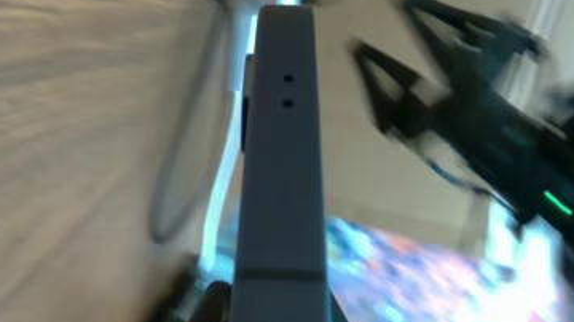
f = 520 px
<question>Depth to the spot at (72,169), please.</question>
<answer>11.3 inches</answer>
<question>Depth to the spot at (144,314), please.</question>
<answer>20.8 inches</answer>
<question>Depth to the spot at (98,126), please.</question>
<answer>12.0 inches</answer>
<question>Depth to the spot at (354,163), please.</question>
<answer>41.3 inches</answer>
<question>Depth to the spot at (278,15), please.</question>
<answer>4.4 inches</answer>
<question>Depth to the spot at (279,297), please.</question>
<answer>2.8 inches</answer>
